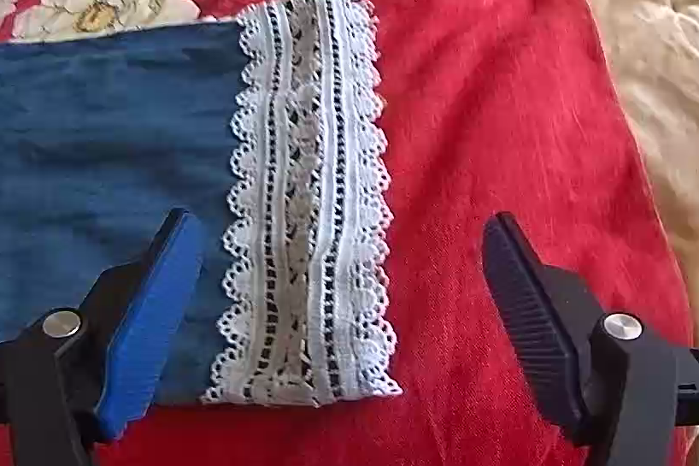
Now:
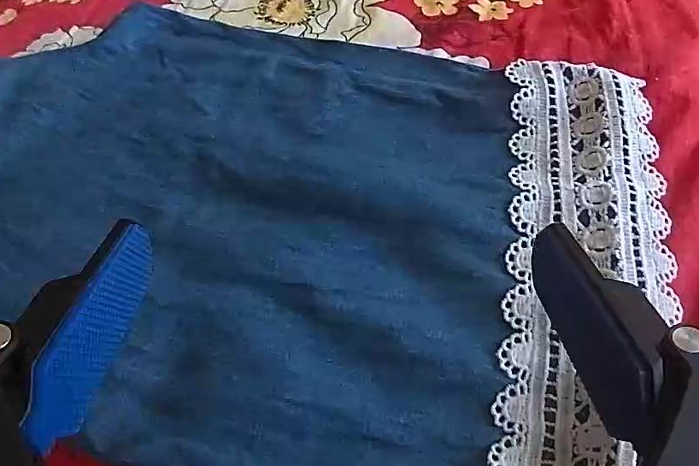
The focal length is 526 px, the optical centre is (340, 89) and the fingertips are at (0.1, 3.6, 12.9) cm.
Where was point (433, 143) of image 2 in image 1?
[184, 89]
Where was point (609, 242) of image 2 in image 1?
[313, 131]
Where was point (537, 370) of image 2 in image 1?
[257, 247]
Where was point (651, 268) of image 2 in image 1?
[355, 146]
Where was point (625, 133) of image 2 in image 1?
[335, 40]
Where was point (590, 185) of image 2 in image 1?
[299, 89]
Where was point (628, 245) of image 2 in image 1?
[332, 131]
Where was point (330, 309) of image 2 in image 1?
[103, 229]
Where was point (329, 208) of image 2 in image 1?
[107, 156]
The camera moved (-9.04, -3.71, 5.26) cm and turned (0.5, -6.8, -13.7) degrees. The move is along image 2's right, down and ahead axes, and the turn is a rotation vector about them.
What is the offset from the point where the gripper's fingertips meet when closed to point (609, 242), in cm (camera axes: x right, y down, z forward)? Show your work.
Same point in image 1: (313, 131)
Lens distortion: too large to triangulate
Estimated depth: about 17.3 cm
Right of the camera: about 10.1 cm
Down from the camera: about 5.8 cm
Offset = (right, down, depth) - fingertips = (10.1, 5.8, 17.3) - (0.1, 3.6, 12.9) = (10.0, 2.2, 4.4) cm
Between the fingers? no
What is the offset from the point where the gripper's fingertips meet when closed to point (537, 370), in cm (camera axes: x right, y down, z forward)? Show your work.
Same point in image 1: (257, 247)
Lens distortion: too large to triangulate
Estimated depth: about 15.1 cm
Right of the camera: about 6.7 cm
Down from the camera: about 9.6 cm
Offset = (right, down, depth) - fingertips = (6.7, 9.6, 15.1) - (0.1, 3.6, 12.9) = (6.6, 6.0, 2.2) cm
Between the fingers? no
